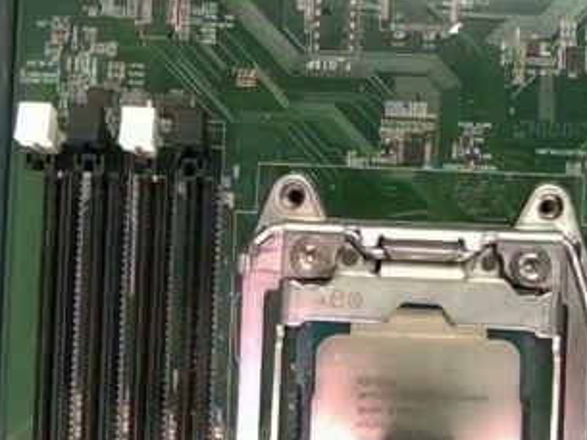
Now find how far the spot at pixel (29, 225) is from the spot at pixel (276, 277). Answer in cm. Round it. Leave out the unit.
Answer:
5
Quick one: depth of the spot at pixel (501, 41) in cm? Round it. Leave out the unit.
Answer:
16
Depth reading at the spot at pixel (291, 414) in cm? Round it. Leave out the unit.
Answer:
17
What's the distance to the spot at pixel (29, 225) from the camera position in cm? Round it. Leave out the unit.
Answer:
17
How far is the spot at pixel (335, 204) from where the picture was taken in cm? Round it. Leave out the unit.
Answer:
17
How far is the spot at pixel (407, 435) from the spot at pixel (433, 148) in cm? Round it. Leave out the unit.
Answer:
6
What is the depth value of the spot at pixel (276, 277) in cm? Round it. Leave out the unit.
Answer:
16
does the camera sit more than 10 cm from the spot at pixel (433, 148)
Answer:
yes
